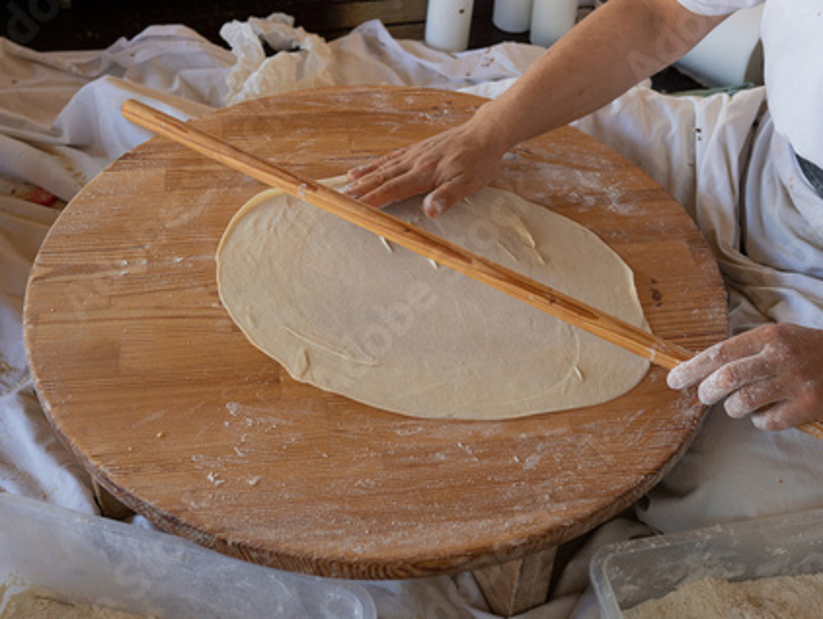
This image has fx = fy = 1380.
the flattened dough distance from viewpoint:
4.4 feet
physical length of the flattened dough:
1.3 feet
